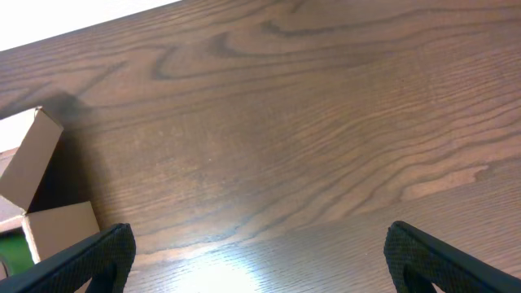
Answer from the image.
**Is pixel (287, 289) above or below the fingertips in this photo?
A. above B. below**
B

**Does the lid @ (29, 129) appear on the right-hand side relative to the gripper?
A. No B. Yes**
A

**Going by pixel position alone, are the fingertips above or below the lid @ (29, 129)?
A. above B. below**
B

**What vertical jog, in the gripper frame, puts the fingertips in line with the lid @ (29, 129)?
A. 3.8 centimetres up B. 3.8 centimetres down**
B

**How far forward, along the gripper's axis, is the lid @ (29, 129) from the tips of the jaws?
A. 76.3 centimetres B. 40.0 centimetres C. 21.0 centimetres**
C

